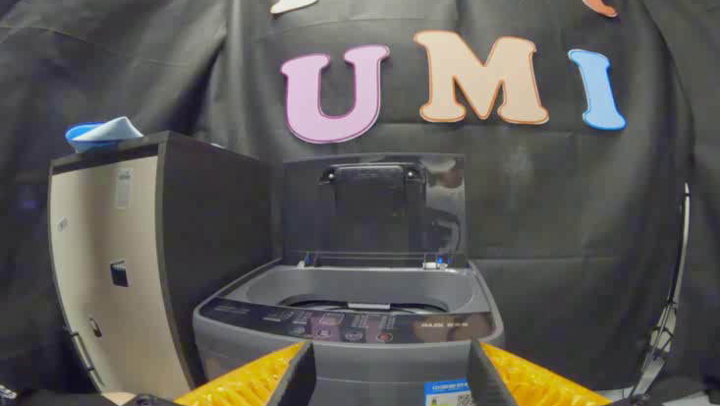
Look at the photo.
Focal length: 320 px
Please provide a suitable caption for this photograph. An open top-loading washing machine stands beside a cabinet, beneath large decorative letters.
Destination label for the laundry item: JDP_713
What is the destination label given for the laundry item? JDP_713
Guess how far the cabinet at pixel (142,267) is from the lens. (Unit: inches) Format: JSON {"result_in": 15}
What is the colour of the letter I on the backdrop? The letter I is light blue.
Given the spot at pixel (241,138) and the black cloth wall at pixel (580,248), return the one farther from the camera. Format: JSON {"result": "spot at pixel (241,138)"}
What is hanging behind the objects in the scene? A dark fabric curtain
